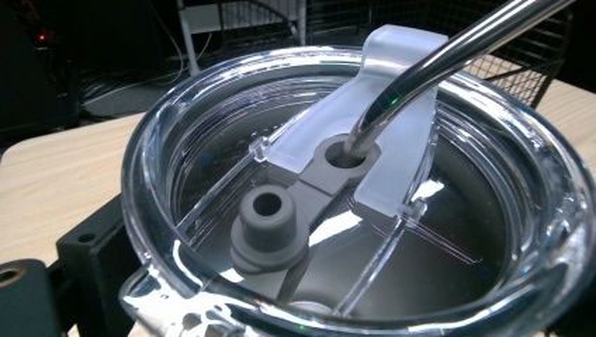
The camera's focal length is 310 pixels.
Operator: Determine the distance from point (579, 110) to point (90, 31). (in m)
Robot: 2.02
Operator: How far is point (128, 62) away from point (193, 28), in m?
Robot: 0.43
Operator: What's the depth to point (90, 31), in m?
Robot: 1.61
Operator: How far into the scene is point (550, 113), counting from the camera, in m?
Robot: 0.44
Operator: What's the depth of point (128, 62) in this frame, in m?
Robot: 1.70
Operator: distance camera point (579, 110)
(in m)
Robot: 0.45
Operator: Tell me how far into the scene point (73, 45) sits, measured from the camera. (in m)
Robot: 1.67
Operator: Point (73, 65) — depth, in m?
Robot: 1.75
